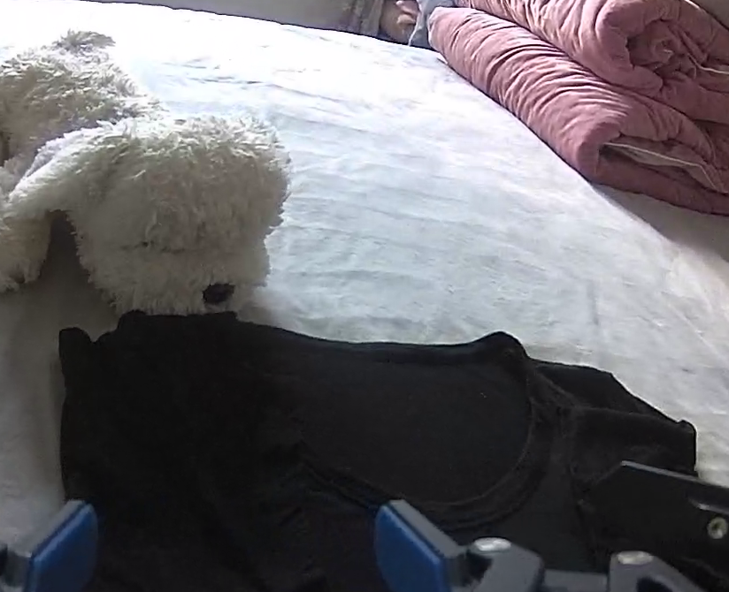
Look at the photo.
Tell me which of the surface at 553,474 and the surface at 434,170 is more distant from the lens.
surface at 434,170
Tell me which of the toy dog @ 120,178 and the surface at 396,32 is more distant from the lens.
surface at 396,32
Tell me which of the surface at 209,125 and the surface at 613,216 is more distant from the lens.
surface at 613,216
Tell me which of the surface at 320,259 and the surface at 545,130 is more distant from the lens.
surface at 545,130
